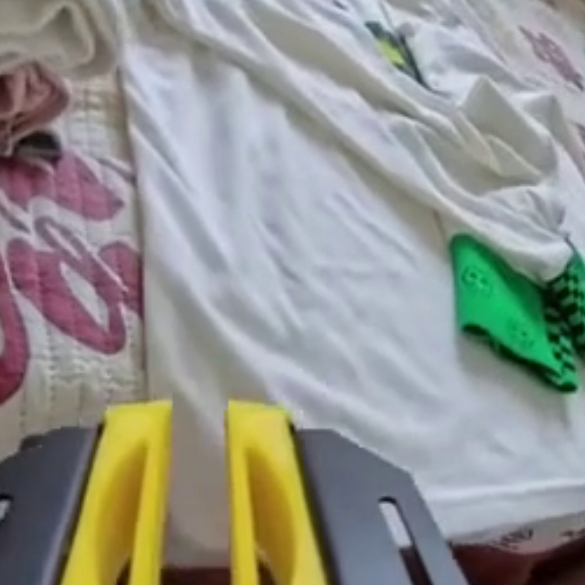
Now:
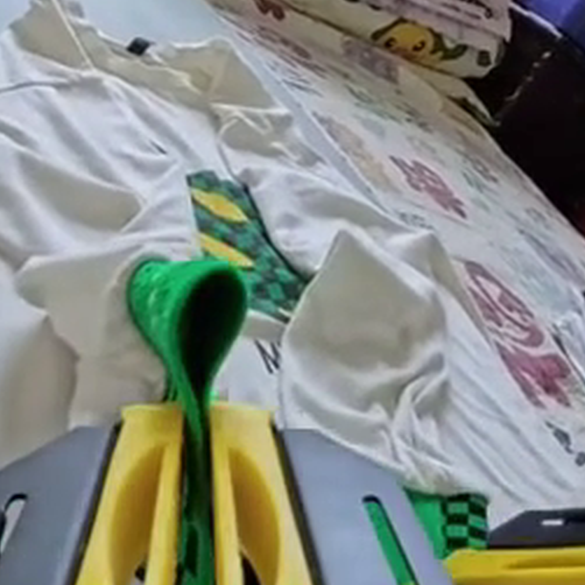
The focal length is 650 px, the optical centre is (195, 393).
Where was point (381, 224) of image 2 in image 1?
[510, 82]
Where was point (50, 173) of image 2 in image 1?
[263, 9]
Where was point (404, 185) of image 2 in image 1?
[530, 53]
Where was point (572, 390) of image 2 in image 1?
out of view
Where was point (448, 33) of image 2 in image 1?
out of view
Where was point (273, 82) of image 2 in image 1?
out of view
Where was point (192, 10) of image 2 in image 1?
out of view
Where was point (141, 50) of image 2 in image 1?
out of view
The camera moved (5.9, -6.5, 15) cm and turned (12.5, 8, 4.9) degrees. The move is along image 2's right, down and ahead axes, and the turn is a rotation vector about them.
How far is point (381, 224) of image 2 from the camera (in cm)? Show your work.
Match in image 1: (510, 82)
Lens distortion: too large to triangulate
Depth by eye ≈ 64.4 cm
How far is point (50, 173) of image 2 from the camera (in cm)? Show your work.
Match in image 1: (263, 9)
Lens distortion: too large to triangulate
Depth by eye ≈ 40.2 cm
